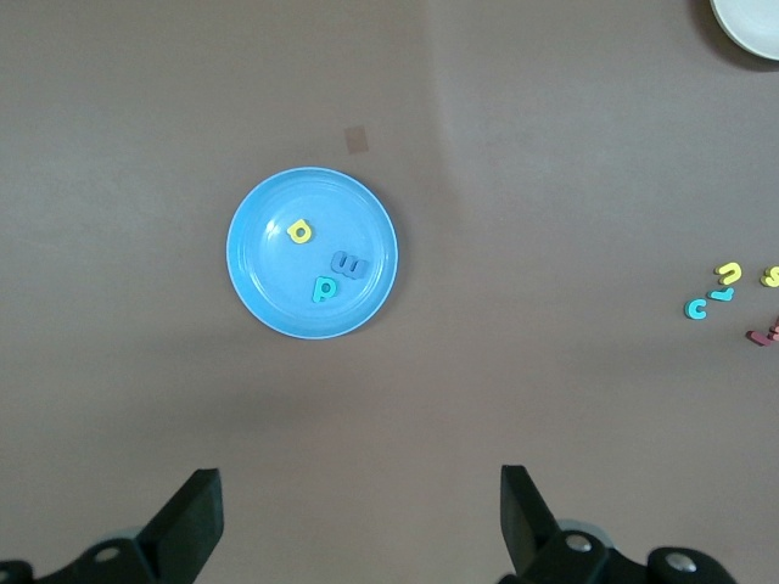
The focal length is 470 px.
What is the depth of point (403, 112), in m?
0.544
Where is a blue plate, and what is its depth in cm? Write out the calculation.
Location: (269, 245)
Edge pixels: (251, 193), (372, 314)
Size in pixels = √((372 - 251)² + (314 - 193)²) = 171 px
Physical size ≈ 19.6 cm
Distance from the camera = focal length × physical size / size in pixels = 470 × 19.6 / 171 = 53.9 cm
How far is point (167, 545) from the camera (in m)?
0.115
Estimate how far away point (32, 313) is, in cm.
57.8
